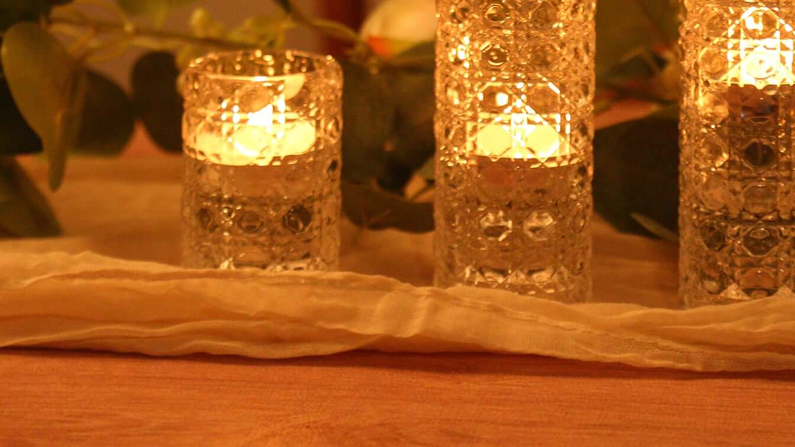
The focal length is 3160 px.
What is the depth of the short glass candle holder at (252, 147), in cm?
118.1
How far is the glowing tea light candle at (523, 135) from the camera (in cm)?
116.2
